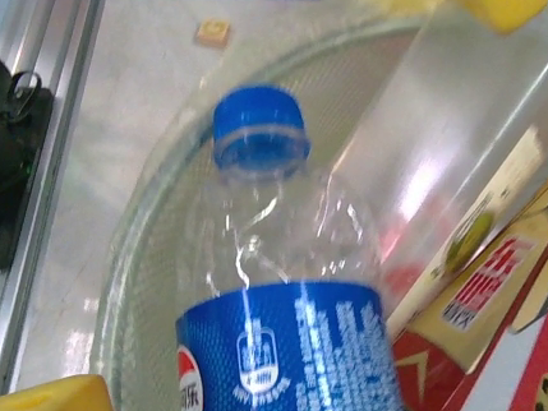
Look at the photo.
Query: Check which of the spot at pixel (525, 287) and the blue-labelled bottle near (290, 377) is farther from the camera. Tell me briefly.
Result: Looks like the spot at pixel (525, 287).
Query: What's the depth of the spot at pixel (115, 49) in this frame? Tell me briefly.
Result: It's 57.7 centimeters away.
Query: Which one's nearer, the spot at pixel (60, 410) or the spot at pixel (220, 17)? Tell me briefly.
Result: That's the spot at pixel (60, 410).
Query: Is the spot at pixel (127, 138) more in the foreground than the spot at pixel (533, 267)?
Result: nope
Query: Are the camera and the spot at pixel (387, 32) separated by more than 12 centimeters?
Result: yep
